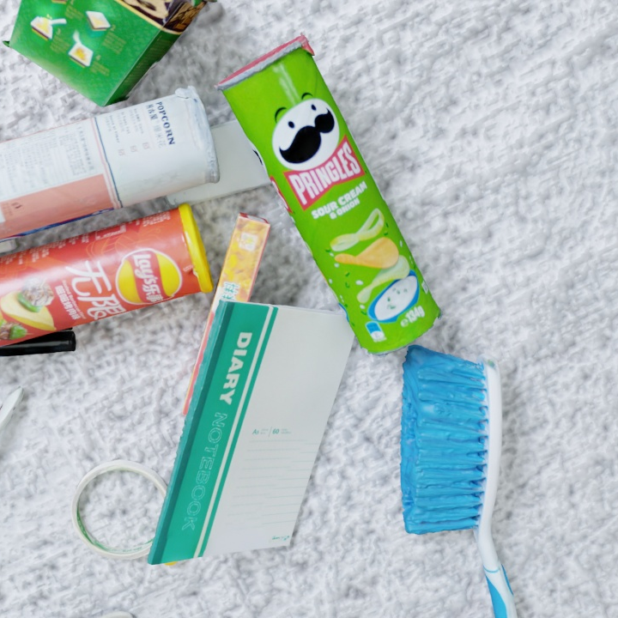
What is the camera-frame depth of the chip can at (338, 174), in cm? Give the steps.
Edges: (258, 57), (414, 340)
True size across the view ≈ 24.0 cm
Size in the image = √((414 - 258)² + (340 - 57)²) = 323 px
Focal length ≈ 790 px
Distance = focal length × true size / size in the image = 790 × 24.0 / 323 = 58.7 cm
